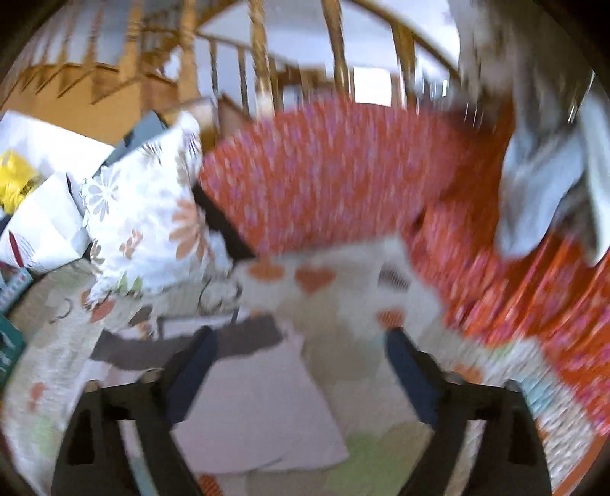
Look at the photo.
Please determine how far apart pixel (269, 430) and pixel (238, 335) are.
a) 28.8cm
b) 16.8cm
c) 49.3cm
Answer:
b
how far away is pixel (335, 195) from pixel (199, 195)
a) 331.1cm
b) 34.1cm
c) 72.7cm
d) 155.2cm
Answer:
b
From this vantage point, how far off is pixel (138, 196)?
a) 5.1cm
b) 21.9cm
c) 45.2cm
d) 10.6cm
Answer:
c
